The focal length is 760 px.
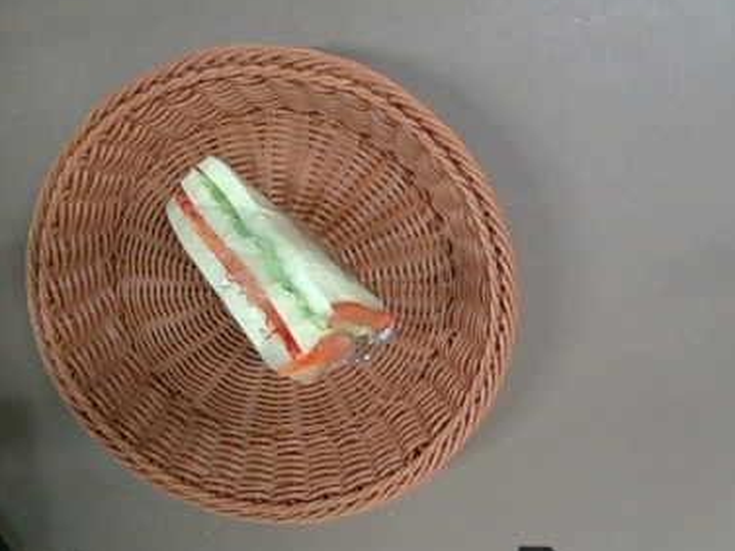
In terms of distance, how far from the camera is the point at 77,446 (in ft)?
1.79

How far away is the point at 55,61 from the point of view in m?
0.48

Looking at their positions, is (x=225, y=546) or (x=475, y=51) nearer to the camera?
(x=475, y=51)

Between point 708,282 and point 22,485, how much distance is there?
1.631ft

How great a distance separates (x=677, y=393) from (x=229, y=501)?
0.993 feet

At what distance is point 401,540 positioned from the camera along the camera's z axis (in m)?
0.55

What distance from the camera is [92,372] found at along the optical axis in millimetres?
489

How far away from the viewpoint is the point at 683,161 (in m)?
0.46

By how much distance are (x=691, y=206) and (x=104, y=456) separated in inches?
17.06

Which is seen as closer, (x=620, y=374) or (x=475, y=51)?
(x=475, y=51)

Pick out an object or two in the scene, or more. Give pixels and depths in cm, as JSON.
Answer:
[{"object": "sandwich", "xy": [276, 268], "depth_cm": 40.6}, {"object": "basket", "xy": [92, 346], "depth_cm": 49.2}]

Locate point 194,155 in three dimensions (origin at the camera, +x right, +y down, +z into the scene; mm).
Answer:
(-106, -75, 474)

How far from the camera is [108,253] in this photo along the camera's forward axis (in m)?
0.49

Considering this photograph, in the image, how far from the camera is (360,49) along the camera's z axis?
1.519 ft

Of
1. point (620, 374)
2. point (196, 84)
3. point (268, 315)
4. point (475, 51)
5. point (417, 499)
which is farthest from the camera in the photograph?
point (417, 499)

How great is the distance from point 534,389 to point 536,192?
0.13 metres

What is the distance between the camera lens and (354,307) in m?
0.40

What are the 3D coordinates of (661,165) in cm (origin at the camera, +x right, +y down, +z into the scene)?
(18.5, -6.9, 46.5)
